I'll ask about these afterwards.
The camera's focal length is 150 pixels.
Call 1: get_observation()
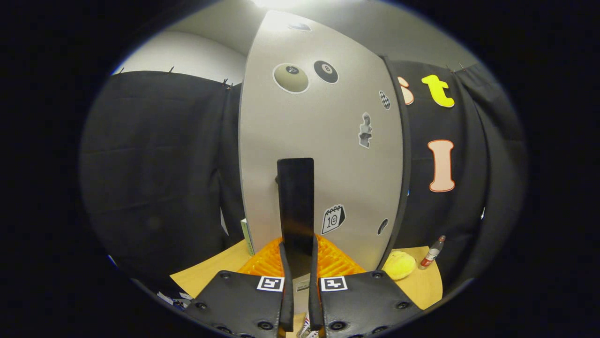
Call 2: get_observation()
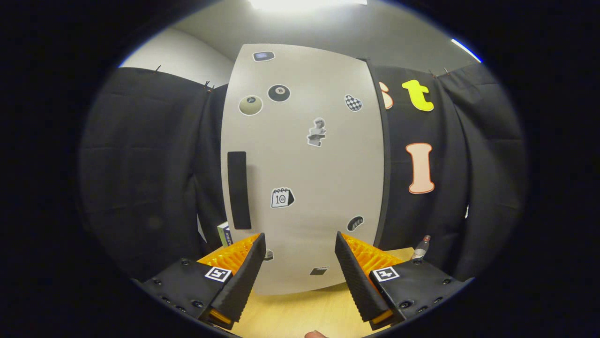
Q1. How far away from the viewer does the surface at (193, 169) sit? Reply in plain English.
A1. About 86.1 centimeters.

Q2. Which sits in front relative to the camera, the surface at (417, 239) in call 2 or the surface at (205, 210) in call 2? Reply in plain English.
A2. The surface at (417, 239) in call 2 is closer.

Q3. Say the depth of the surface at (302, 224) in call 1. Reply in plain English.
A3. It's 12.0 centimeters away.

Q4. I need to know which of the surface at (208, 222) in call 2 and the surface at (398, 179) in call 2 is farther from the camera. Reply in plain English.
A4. That would be the surface at (208, 222) in call 2.

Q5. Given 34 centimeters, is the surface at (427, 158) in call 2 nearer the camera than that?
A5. No.

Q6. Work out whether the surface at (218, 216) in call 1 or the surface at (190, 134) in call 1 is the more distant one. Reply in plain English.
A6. Looks like the surface at (218, 216) in call 1.

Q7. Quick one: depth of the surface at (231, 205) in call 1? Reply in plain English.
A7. I'd estimate 109.7 centimeters.

